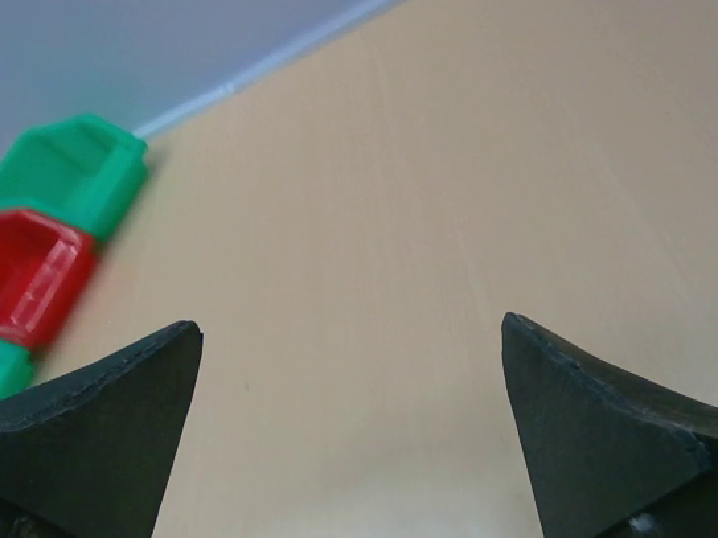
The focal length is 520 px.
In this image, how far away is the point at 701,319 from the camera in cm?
24.6

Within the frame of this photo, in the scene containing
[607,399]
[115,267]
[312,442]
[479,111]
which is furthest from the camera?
[115,267]

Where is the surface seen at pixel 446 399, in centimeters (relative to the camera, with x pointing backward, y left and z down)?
(-28.8, -4.8, 7.2)

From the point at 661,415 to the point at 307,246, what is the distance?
1.120 ft

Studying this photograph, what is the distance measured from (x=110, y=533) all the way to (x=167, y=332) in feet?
0.153

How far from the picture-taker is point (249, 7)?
0.556 meters

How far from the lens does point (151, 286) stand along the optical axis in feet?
1.566

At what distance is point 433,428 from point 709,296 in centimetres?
15.3

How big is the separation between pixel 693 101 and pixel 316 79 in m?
0.339

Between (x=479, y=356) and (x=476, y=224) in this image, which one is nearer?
(x=479, y=356)

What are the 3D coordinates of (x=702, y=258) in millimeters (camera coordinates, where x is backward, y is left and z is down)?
(-259, -174, -5)

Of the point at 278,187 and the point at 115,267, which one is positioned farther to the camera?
the point at 115,267

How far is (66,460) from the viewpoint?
0.277 ft

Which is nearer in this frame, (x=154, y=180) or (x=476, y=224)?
(x=476, y=224)

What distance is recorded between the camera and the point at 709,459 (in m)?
0.058

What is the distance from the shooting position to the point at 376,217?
1.263 feet

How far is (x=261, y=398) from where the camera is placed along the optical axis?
0.351 metres

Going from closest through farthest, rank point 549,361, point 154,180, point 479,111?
point 549,361 < point 479,111 < point 154,180

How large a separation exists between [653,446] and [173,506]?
1.116 feet

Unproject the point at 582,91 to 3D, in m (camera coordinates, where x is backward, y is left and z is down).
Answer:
(-0.351, -0.153, -0.121)

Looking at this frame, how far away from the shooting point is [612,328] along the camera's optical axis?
0.864ft

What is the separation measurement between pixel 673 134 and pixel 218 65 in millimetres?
493

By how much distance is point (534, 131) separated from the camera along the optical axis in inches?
13.92
